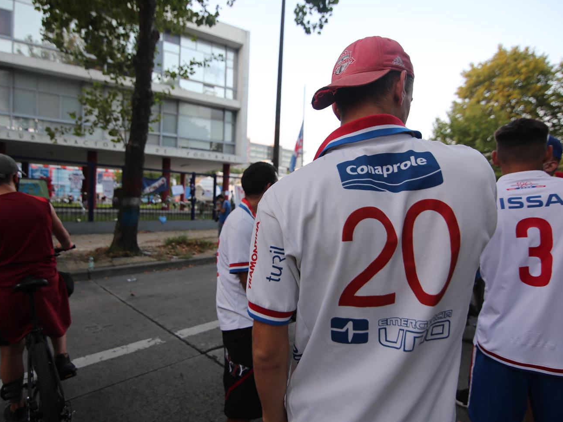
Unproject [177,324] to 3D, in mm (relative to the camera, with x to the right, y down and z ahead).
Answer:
(-1363, 1488, 4478)

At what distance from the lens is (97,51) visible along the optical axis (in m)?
8.87

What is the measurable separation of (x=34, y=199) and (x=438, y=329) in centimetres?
281

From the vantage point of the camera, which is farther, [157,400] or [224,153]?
[224,153]

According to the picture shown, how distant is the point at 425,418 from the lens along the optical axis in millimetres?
1083

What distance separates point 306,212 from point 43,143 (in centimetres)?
2003

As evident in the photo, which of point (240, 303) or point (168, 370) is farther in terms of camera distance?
point (168, 370)

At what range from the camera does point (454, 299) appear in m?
1.14

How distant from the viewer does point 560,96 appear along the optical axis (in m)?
22.8

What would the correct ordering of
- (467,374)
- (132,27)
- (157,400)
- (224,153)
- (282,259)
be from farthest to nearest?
(224,153) → (132,27) → (467,374) → (157,400) → (282,259)

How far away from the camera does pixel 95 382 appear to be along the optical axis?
3.06 metres

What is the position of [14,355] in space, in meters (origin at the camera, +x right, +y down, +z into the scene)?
(-1.99, 1.08, 2.47)

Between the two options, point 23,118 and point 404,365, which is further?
point 23,118

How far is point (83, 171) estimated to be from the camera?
12442 mm

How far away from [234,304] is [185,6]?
785 cm

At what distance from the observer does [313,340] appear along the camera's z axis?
1079 mm

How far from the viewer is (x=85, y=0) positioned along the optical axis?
24.3 ft

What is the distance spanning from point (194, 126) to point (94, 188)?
11091 millimetres

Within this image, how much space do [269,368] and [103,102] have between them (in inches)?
396

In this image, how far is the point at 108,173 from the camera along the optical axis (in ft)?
60.7

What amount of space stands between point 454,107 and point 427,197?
2916cm

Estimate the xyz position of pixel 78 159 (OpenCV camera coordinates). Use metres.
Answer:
(-12.52, -3.18, 20.88)

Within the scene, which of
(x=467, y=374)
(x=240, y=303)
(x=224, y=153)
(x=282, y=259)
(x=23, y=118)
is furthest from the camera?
(x=224, y=153)
